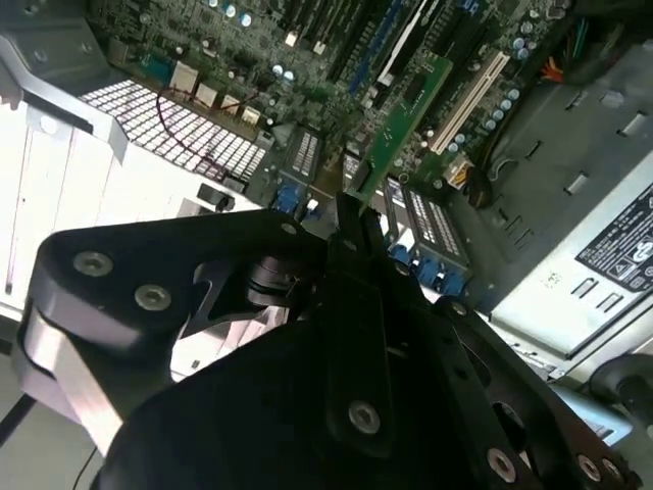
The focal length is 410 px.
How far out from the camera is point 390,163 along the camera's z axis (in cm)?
15.8

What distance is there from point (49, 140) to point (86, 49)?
16.9 centimetres

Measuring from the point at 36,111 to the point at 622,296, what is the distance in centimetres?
33.9

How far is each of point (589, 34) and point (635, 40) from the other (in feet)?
0.127

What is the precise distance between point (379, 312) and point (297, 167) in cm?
18.1

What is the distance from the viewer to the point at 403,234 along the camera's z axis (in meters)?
0.272

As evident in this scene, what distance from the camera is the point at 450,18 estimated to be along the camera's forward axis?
0.291m

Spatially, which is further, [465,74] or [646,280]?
[465,74]

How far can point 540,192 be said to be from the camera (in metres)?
0.252

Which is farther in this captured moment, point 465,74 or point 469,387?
point 465,74

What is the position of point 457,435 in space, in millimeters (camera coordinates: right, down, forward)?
(23, 34, 70)

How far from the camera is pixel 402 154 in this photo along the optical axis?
13.63 inches

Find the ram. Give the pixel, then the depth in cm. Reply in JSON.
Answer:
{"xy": [403, 113], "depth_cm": 16.2}

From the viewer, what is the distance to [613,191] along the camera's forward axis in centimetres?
20.2

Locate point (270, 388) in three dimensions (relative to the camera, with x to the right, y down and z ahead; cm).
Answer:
(-0.9, 2.5, 7.0)

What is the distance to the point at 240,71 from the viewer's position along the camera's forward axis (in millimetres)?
318

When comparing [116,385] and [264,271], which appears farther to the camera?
[264,271]

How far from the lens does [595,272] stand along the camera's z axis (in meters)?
0.224
